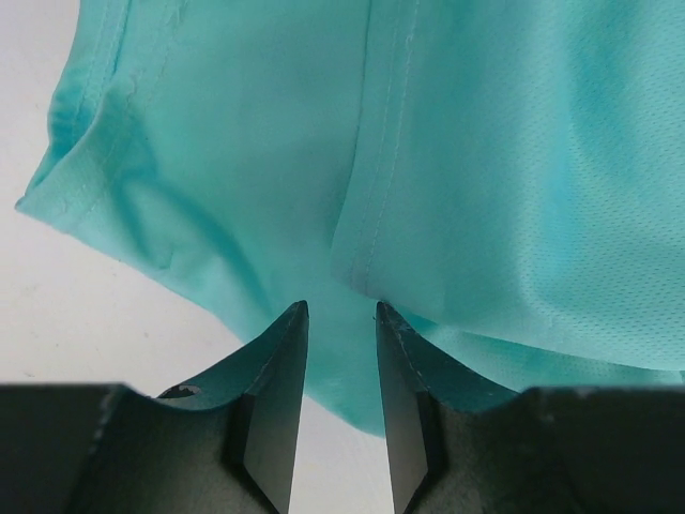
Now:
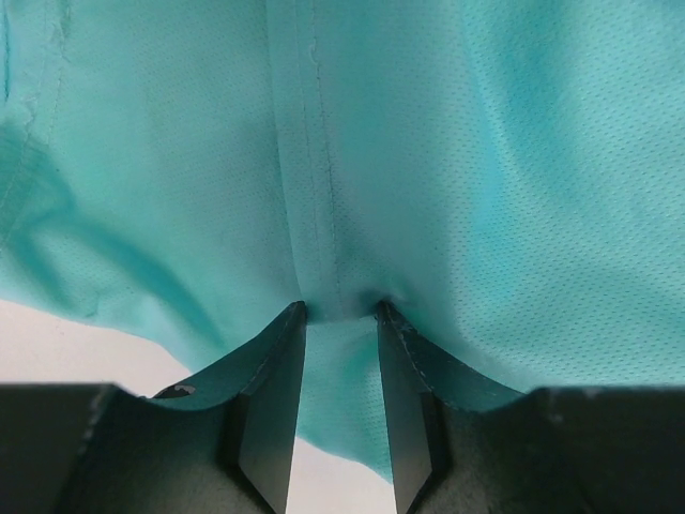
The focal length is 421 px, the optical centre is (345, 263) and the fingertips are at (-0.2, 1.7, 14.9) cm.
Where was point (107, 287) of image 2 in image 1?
[182, 243]
